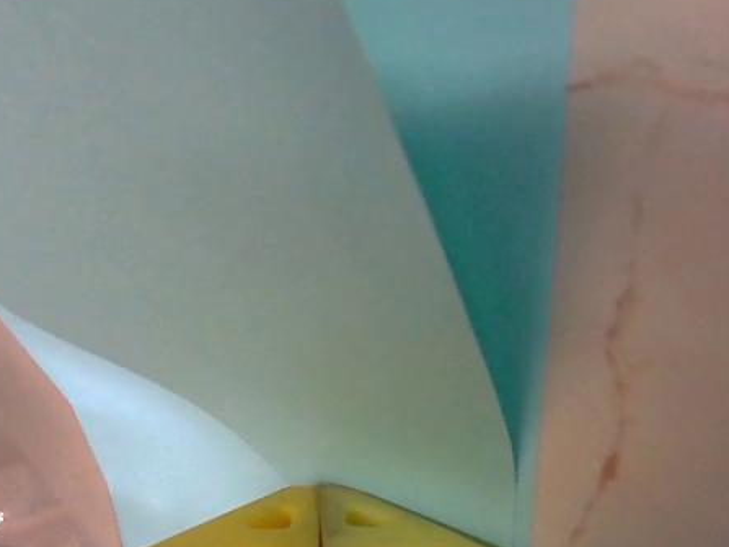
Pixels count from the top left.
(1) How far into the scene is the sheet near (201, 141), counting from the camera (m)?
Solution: 0.081 m.
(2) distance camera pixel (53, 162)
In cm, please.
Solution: I'd say 10.9 cm.
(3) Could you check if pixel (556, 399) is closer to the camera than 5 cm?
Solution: no
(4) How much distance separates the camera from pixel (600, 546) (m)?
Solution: Looks like 0.065 m.
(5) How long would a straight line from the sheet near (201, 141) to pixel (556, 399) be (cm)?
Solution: It's about 5.2 cm.
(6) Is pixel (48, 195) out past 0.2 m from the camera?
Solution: no
